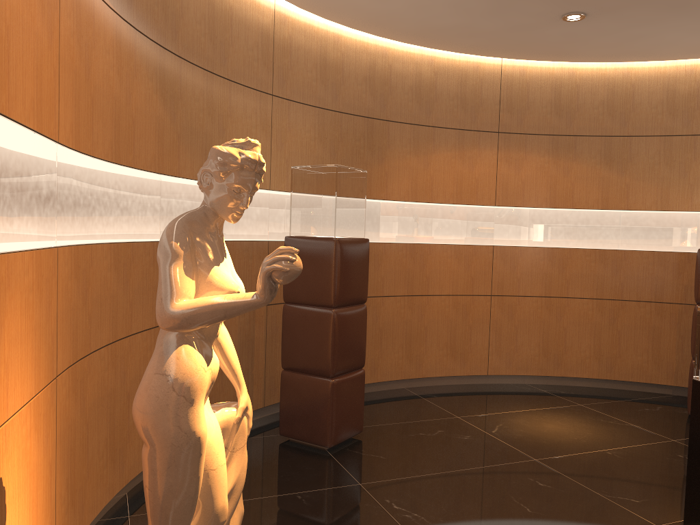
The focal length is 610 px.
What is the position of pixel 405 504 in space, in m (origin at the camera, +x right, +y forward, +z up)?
(0.31, 3.46, -1.38)

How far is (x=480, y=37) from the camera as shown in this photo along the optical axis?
540 centimetres

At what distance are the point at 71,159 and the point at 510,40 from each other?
4.23 metres

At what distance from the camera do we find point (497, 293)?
20.5ft

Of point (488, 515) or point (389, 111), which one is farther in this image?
point (389, 111)

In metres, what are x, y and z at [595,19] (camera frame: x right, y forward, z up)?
(1.97, 4.87, 1.95)

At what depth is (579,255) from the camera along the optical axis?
20.5ft

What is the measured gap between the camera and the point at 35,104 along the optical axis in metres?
2.05

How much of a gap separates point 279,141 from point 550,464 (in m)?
3.14

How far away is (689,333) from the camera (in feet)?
19.7

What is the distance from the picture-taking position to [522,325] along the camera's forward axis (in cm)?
630

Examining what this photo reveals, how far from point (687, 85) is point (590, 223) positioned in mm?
1605

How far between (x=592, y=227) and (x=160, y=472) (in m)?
5.49

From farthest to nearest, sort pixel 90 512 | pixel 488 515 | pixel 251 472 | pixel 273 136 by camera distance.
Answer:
pixel 273 136
pixel 251 472
pixel 488 515
pixel 90 512

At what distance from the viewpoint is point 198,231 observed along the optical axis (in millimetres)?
1877

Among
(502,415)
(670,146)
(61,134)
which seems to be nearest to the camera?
(61,134)

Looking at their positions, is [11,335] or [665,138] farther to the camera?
[665,138]

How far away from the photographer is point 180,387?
5.76ft

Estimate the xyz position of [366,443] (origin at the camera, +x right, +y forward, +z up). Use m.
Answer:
(0.12, 4.43, -1.33)

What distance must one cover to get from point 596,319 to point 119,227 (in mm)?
4924

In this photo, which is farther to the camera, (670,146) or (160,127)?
(670,146)

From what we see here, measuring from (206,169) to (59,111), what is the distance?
2.80ft

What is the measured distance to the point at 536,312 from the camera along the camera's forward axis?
630 cm
